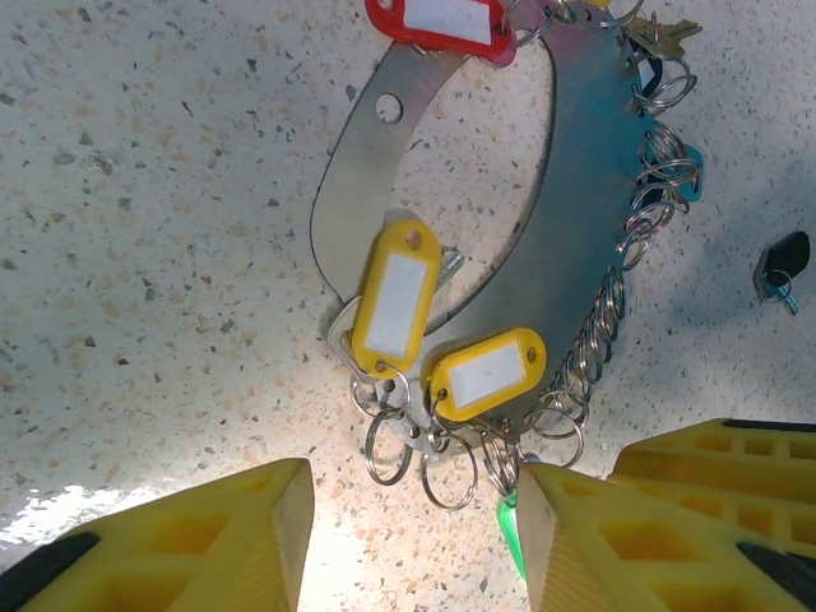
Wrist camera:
what's the forward distance to the red tag from the fingertips along the approach axis
I need it in centimeters. A rough figure will do. Return JSON.
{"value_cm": 11}
Looking at the fingertips, which is closer: the black-tagged key at pixel (786,258) or the yellow-tagged key at pixel (494,370)? Return JSON.
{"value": "yellow-tagged key"}
Seen from my wrist camera, is the red tag above or below my line, and how far in centimeters? A rough figure will do. Return JSON. Use signs: + is up.
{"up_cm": 8}
